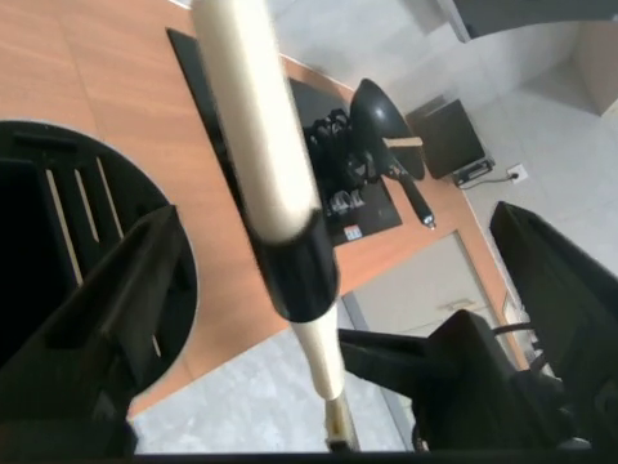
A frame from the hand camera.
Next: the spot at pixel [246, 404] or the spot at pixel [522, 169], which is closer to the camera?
Looking at the spot at pixel [246, 404] and the spot at pixel [522, 169], the camera sits closer to the spot at pixel [246, 404].
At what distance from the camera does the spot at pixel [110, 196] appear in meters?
The spot at pixel [110, 196] lies at roughly 0.2 m from the camera.
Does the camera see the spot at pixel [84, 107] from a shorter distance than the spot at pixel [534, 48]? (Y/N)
Y.
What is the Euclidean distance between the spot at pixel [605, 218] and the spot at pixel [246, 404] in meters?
The straight-line distance between the spot at pixel [605, 218] and the spot at pixel [246, 404] is 1.7 m.
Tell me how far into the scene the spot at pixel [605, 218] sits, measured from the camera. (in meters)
The camera is separated from the spot at pixel [605, 218] by 1.8 m.
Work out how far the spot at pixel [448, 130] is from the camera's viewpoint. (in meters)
Along the camera's viewing axis, the spot at pixel [448, 130] is 1.7 m out.
